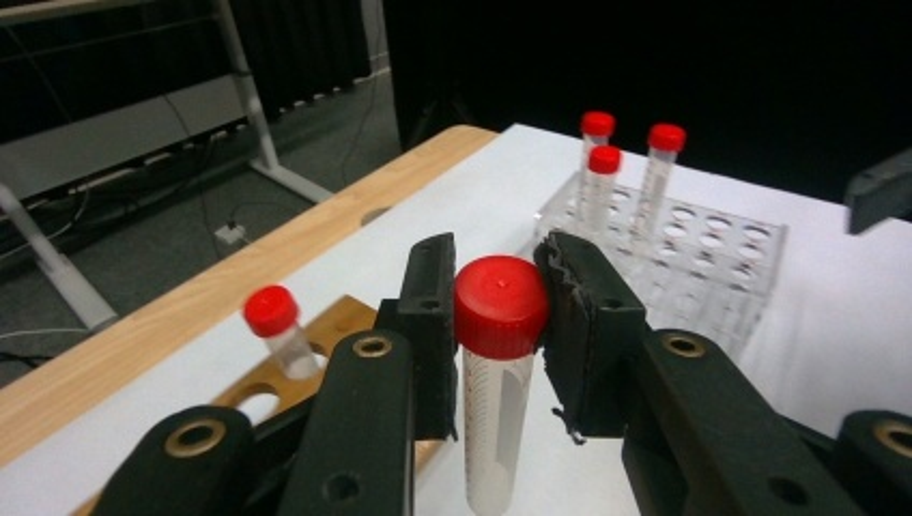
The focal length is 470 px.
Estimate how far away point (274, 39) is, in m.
2.07
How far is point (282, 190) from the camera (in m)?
1.72
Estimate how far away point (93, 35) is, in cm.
149.2
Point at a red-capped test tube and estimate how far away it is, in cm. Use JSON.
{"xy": [269, 306], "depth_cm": 19.0}
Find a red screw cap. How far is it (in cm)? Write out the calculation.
Pixel: (502, 295)
Edge pixels: (501, 256), (501, 357)
Apparent size = 357 - 256 = 101 px
Actual size: about 2.0 cm
Depth = focal length * actual size / apparent size = 470 * 2.0 / 101 = 9.3 cm
